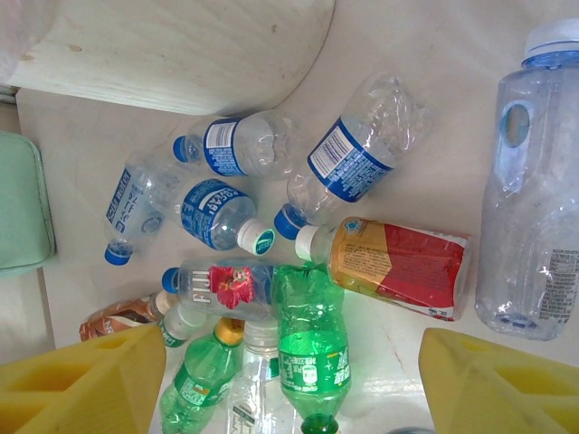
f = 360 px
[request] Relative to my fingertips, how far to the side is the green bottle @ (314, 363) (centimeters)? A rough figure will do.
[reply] right by 2 centimetres
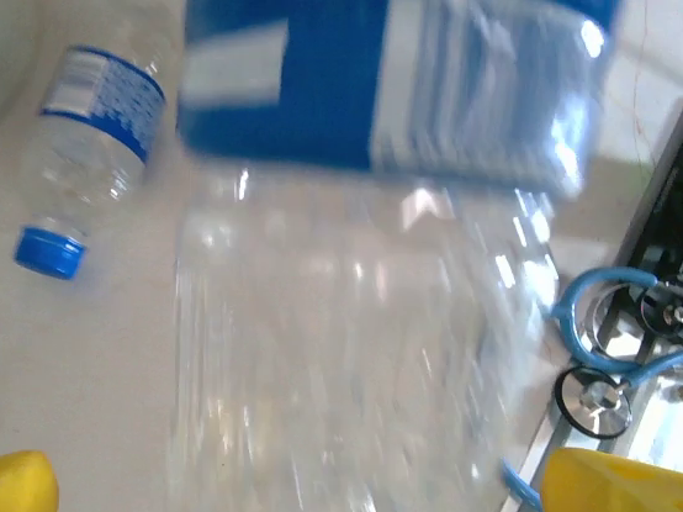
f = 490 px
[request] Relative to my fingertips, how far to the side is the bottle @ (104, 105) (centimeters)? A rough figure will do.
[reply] left by 9 centimetres
